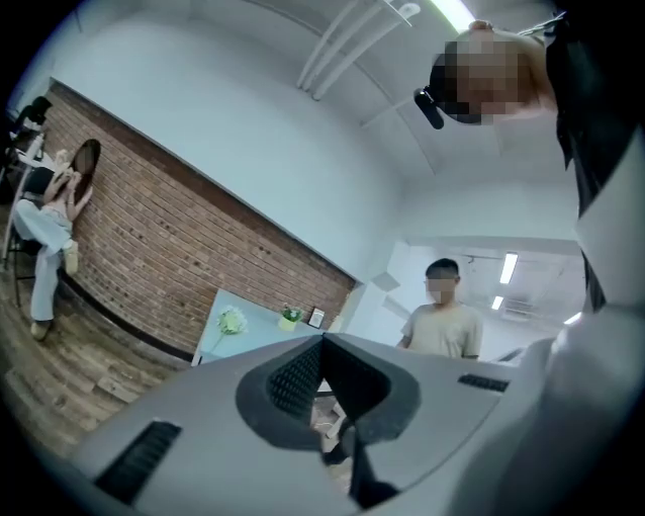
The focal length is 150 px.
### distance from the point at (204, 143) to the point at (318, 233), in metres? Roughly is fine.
They're about 1.2m apart.

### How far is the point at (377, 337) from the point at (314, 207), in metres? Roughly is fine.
Straight line: 2.2m.

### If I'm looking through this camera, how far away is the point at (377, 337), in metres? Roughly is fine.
Close to 2.2m.

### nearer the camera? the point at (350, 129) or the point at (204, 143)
The point at (204, 143), I think.

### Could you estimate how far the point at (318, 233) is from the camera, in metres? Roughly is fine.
It's about 1.4m away.

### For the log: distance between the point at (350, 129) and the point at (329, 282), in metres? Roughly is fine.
My estimate is 1.8m.

